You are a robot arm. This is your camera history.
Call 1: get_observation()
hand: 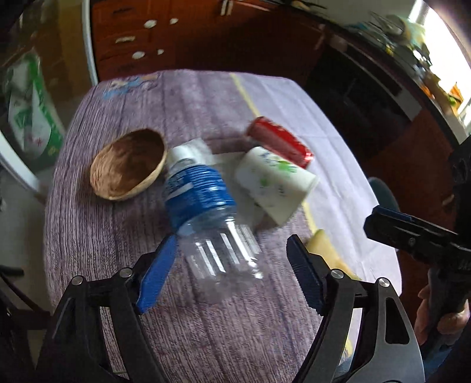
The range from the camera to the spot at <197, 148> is 19.8 cm.
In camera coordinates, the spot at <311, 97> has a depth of 89.7 cm.
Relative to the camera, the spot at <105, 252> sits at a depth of 15.6 cm.
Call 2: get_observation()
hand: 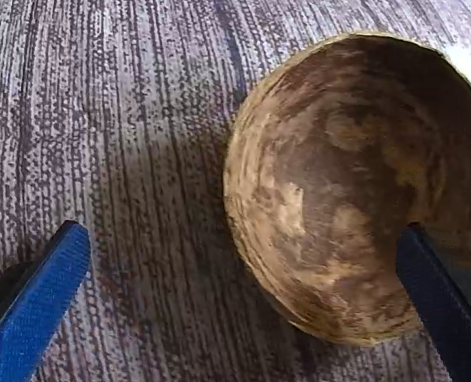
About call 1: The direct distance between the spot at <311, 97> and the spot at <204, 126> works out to 93.9 cm.
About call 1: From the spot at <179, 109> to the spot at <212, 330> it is 31.7 cm.
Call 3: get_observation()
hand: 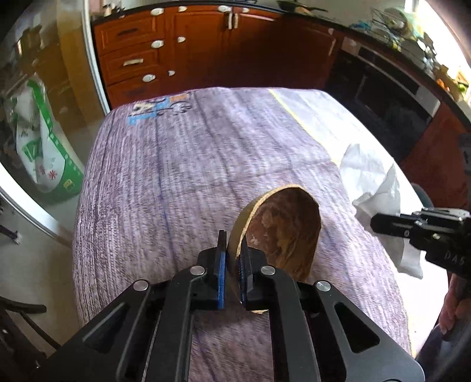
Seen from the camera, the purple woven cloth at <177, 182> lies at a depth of 20.2 cm.
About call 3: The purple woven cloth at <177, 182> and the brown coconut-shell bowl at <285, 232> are 12.9 cm apart.
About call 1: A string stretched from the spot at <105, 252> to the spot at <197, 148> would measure 15.7 cm.
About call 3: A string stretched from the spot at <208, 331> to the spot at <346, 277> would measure 15.1 cm.
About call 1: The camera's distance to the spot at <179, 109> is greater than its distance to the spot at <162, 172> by 6.0 cm.
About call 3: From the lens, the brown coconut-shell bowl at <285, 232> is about 15.8 cm away.
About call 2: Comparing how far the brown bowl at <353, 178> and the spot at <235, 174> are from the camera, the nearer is the spot at <235, 174>.
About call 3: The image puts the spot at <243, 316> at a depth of 13.0 cm.
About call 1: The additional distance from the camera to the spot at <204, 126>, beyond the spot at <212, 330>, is 12.3 cm.
